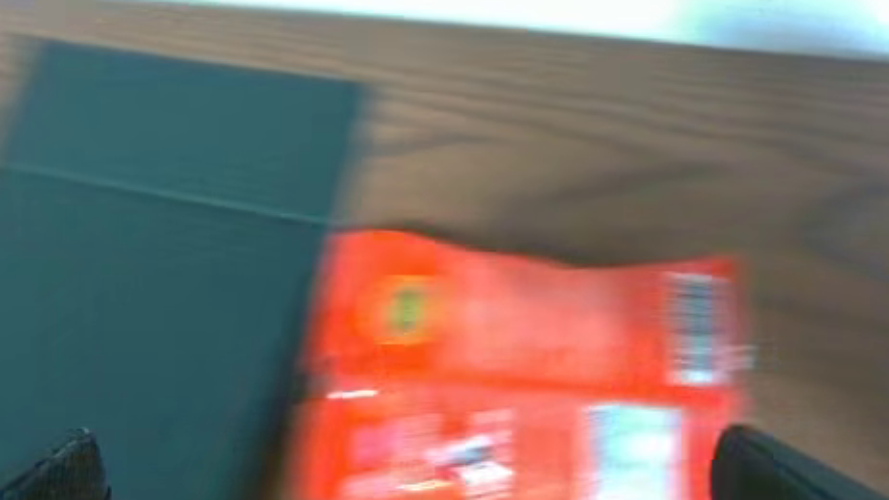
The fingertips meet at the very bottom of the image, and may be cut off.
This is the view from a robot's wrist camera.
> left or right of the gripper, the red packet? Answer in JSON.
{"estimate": "right"}
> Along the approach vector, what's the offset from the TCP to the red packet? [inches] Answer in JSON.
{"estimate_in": 4.8}
